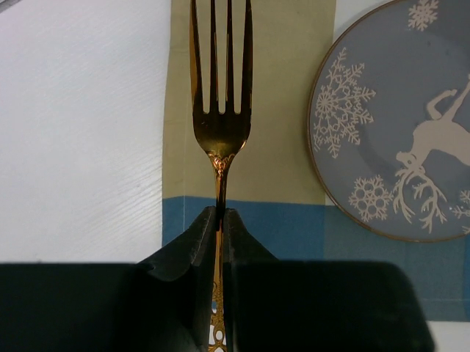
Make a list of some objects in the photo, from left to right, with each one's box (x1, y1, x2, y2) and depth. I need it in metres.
beige and blue napkin: [162, 0, 470, 321], 0.270 m
gray plate: [308, 0, 470, 241], 0.258 m

